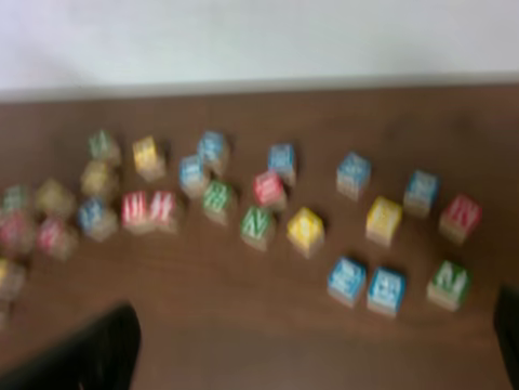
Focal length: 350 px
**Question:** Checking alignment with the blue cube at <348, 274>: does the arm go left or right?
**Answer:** For the blue cube at <348, 274>, it's right.

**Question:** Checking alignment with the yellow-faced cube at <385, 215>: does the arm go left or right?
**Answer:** For the yellow-faced cube at <385, 215>, it's right.

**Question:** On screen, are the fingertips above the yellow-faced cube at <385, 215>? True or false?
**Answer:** False.

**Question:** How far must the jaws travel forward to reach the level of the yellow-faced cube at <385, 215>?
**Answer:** I'd say 0.264 metres.

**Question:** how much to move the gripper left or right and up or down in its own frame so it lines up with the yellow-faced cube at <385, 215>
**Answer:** You'd move 0.084 metres right and 0.107 metres down.

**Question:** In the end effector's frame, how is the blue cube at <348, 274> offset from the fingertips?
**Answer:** You'd move 0.042 metres right, 0.151 metres down and 0.218 metres forward.

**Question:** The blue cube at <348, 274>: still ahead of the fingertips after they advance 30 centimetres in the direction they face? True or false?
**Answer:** False

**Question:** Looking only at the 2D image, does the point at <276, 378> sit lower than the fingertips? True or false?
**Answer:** True.

